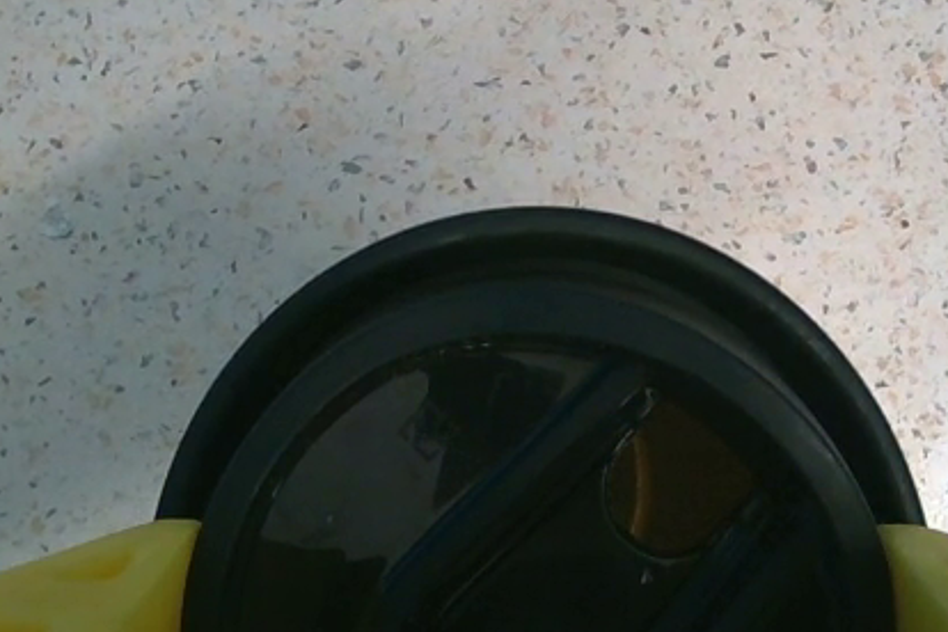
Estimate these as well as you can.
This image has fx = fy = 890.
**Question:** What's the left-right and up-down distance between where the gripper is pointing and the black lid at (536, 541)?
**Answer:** right 0.0 cm, up 0.6 cm

